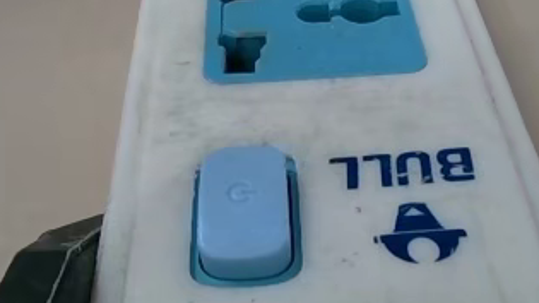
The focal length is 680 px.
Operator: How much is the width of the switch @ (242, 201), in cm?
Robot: 1.0 cm
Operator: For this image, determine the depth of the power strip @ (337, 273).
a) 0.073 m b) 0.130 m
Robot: a) 0.073 m
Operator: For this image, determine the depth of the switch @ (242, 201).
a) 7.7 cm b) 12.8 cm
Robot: a) 7.7 cm
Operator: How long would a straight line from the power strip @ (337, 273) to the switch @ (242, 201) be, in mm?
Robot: 13 mm
